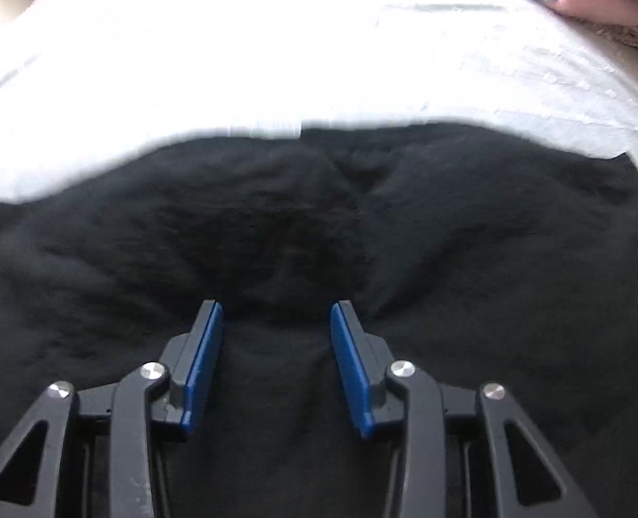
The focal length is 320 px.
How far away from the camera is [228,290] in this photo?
134 mm

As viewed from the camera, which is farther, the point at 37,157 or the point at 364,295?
the point at 37,157

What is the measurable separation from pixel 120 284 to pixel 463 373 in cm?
15.3

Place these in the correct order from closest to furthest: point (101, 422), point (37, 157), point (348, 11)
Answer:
point (101, 422), point (37, 157), point (348, 11)

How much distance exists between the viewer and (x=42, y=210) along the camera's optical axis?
138 mm

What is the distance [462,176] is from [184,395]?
0.147 m

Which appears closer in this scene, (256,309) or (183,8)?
(256,309)

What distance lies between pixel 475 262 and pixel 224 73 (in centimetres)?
23.7

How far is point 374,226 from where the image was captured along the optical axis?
14.2 cm

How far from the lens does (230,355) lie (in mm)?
124

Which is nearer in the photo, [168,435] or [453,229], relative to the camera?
[168,435]

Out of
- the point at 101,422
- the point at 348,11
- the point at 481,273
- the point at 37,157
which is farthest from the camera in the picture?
the point at 348,11

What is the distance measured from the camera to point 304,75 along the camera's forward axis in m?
0.225

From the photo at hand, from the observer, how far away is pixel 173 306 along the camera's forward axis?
0.130 m

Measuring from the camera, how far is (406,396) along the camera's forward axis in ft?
0.244

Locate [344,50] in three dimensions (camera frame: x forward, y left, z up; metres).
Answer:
(0.243, -0.029, 0.185)

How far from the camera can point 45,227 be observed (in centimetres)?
13.3

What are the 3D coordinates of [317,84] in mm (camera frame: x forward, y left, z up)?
(220, -2, 133)

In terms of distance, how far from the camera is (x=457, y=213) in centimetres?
13.8

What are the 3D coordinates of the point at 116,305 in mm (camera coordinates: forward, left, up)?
(124, 91, -23)

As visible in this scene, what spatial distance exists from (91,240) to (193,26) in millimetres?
289

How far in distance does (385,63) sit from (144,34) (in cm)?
28.8

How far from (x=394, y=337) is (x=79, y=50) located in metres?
0.494
